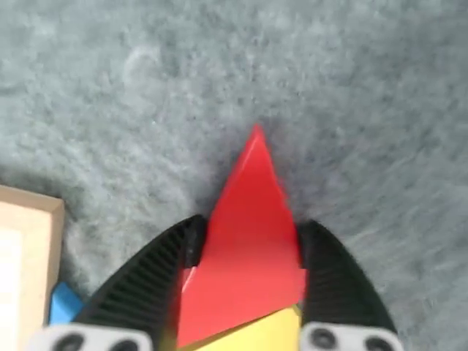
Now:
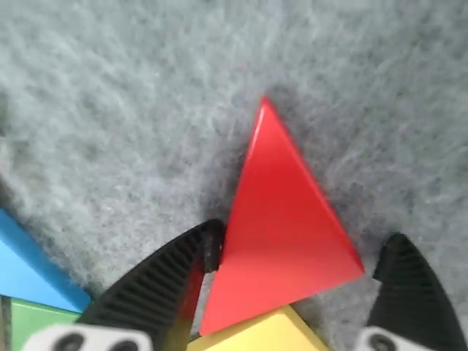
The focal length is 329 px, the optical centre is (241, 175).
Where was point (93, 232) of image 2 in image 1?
hidden
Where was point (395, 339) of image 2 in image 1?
on the gripper
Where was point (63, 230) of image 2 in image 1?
hidden
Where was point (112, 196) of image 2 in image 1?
hidden
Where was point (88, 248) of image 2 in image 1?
hidden
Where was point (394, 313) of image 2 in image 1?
on the gripper
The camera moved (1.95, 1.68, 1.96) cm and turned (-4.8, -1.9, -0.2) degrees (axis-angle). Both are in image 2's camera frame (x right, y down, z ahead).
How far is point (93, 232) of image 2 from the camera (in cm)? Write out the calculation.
Same point in image 1: hidden, so can't triangulate
Depth ~ 11.5 cm
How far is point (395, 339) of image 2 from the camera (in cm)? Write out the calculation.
Same point in image 1: it moves with the camera, so can't triangulate
Depth ~ 7.3 cm
